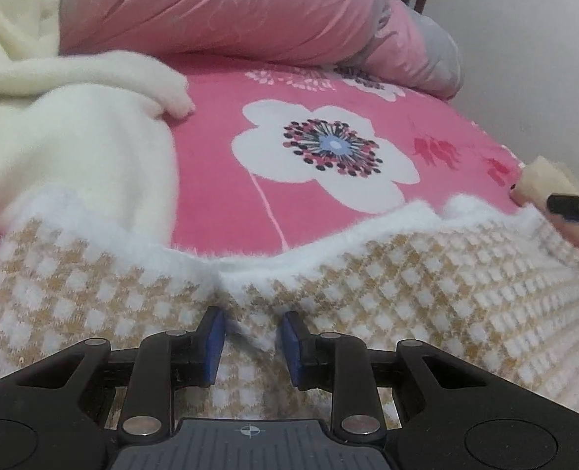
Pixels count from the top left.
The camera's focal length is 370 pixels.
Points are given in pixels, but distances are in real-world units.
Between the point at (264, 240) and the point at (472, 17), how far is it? 183.1 centimetres
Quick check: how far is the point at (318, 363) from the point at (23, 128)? 21.0 centimetres
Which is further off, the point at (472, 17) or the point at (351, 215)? the point at (472, 17)
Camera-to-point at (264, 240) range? 26.7 centimetres
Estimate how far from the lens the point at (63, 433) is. 5.0 centimetres
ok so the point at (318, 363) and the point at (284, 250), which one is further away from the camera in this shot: the point at (284, 250)
